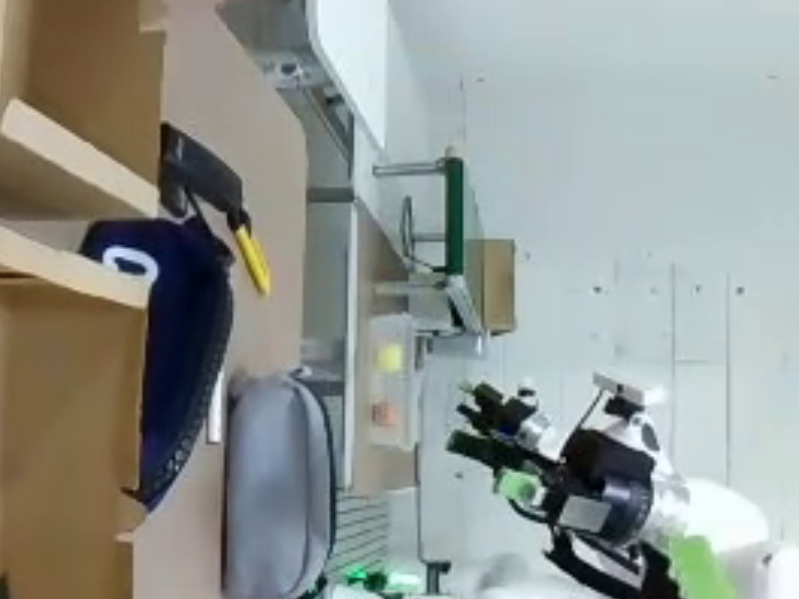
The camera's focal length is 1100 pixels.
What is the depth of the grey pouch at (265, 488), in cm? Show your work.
Actual span ~ 10.2 cm
Opposite edges: (228, 488), (334, 488)
Span in pixels = 334 - 228 = 106 px
Depth = focal length * actual span / span in pixels = 1100 * 10.2 / 106 = 105.8 cm
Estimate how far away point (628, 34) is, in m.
3.29
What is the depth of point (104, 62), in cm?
60.3
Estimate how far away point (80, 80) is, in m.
0.60
